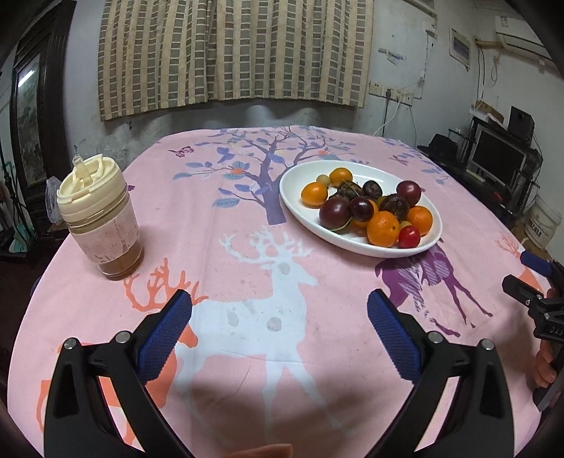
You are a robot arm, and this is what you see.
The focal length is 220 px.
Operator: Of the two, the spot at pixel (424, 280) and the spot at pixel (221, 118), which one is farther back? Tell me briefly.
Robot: the spot at pixel (221, 118)
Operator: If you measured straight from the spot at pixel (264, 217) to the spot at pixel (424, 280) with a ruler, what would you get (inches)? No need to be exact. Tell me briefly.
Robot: Roughly 9 inches.
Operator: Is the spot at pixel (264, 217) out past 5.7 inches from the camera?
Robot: yes
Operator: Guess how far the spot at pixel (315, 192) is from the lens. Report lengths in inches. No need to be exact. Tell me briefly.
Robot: Estimated at 12 inches.
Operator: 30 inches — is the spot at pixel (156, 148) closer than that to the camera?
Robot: yes
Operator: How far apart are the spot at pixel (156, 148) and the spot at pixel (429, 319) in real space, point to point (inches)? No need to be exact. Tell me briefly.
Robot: Around 27 inches.
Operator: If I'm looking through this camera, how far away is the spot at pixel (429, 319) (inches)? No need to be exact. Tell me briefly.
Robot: 7 inches.
